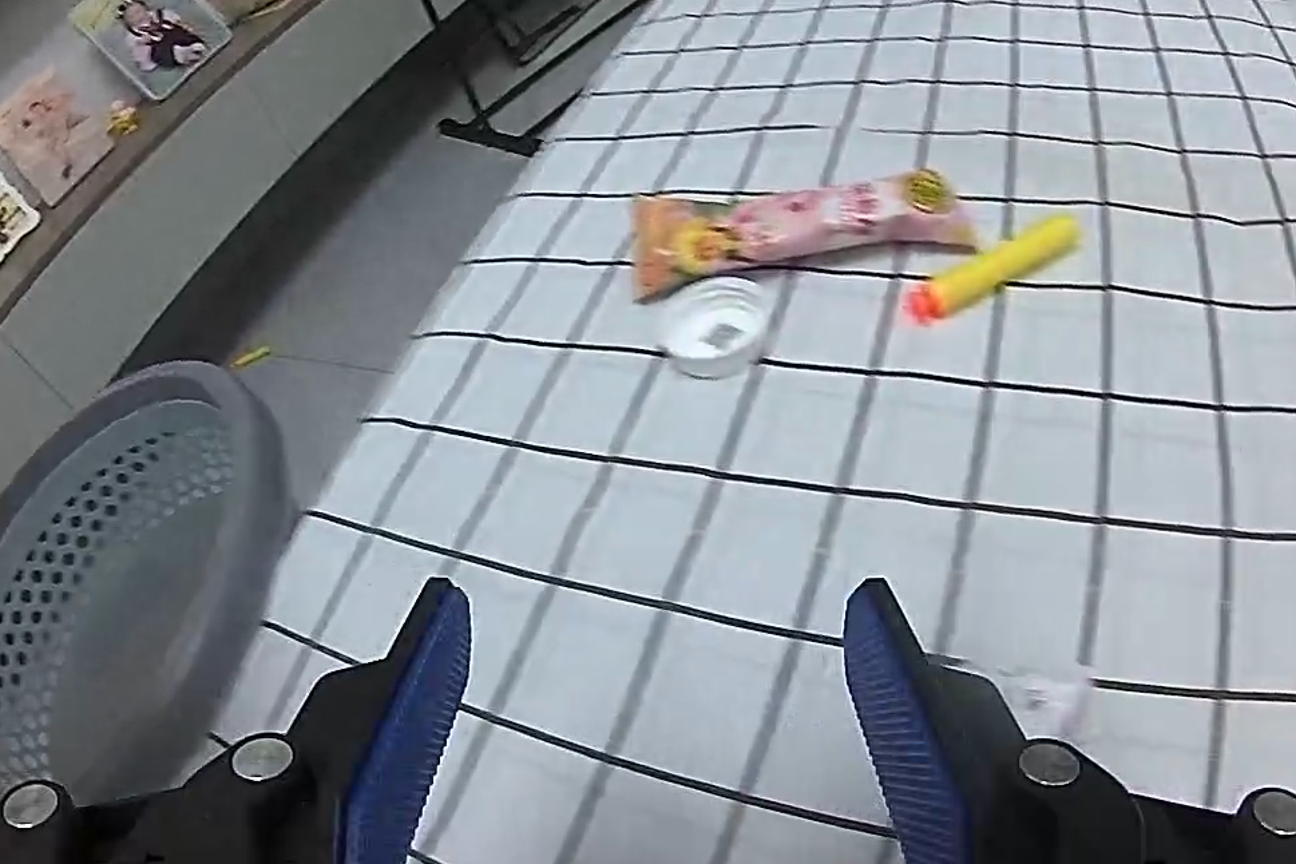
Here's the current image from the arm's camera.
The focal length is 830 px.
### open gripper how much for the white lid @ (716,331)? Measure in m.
Roughly 0.041 meters.

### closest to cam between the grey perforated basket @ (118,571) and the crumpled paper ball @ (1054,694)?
The crumpled paper ball.

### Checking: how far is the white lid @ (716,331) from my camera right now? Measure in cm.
Roughly 29.7 centimeters.

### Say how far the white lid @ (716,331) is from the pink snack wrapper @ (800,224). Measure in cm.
Roughly 5.0 centimeters.

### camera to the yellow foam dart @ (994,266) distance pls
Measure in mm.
Roughly 266 millimeters.

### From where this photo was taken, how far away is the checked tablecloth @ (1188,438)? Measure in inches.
Roughly 8.3 inches.

